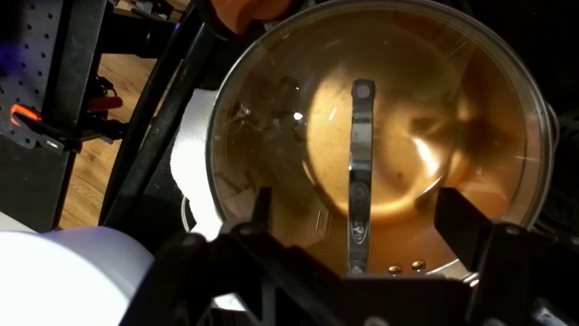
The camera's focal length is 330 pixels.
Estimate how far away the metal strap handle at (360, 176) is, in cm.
16.5
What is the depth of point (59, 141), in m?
0.429
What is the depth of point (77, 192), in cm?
149.2
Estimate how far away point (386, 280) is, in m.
0.096
